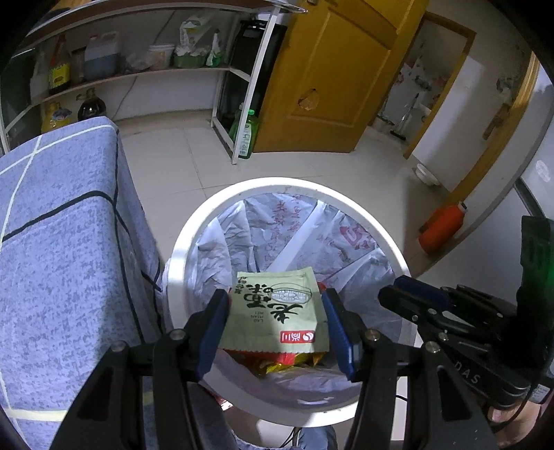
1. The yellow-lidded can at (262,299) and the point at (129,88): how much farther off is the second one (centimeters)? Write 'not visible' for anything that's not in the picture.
not visible
2. Can you see a pale-green packet? Write 1 for yes and 0 for no.
1
